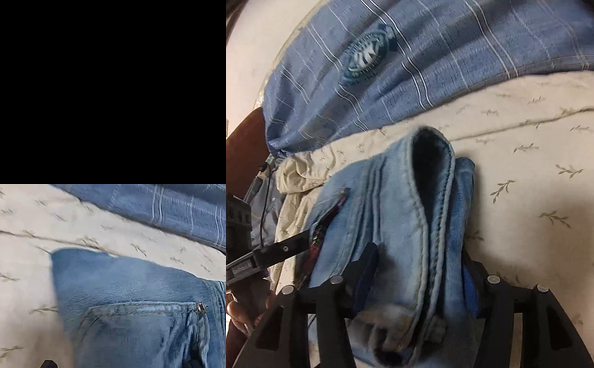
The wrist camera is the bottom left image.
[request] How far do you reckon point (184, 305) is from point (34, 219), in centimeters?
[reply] 20.2 cm
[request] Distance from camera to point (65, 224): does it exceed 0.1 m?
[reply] Yes
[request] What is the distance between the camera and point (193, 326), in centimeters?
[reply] 12.4 cm
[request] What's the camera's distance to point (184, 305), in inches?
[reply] 5.3 in
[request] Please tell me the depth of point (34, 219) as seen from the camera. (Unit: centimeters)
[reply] 23.1 cm
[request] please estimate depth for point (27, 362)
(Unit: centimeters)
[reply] 12.4 cm
